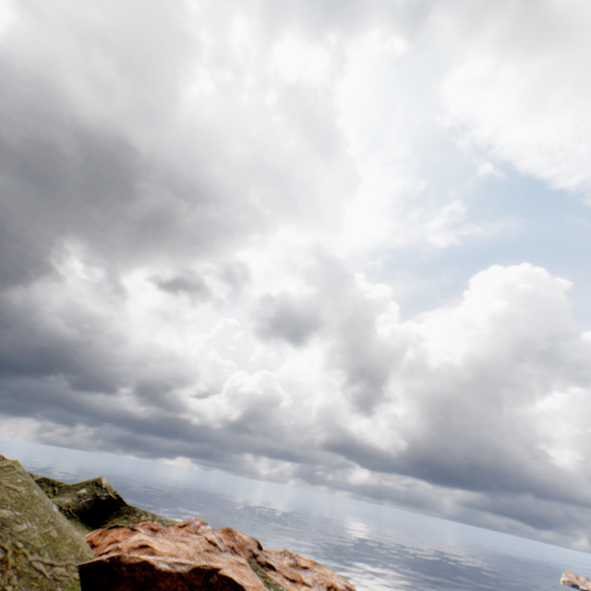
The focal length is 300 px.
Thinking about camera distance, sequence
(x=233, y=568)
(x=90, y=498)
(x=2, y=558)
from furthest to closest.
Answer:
(x=90, y=498) > (x=233, y=568) > (x=2, y=558)

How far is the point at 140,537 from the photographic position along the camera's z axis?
24328 millimetres

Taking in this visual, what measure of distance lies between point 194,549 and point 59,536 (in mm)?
12074

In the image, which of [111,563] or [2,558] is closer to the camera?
[2,558]

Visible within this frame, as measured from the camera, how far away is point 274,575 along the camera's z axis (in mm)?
35344

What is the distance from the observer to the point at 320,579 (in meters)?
39.2

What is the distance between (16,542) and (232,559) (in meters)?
20.6

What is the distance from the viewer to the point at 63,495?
3669cm

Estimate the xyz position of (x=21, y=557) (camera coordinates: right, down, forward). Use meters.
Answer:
(-16.11, 15.41, 17.39)

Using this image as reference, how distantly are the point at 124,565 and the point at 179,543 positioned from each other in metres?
8.52

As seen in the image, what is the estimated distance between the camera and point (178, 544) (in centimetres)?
2744

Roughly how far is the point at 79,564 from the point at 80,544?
78.4 inches

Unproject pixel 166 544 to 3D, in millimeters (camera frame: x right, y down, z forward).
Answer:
(-11355, 21936, 26047)

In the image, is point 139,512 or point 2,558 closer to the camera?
point 2,558

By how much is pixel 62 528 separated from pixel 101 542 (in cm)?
445

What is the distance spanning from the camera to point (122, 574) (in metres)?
20.1

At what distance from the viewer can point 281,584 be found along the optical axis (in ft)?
112

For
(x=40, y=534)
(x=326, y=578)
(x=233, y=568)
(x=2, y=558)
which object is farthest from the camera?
(x=326, y=578)

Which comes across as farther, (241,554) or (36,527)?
(241,554)

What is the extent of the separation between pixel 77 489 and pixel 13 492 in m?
21.4

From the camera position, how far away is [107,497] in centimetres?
3775

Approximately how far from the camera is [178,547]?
1062 inches

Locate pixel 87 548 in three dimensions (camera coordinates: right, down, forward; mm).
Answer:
(-15734, 19153, 22328)
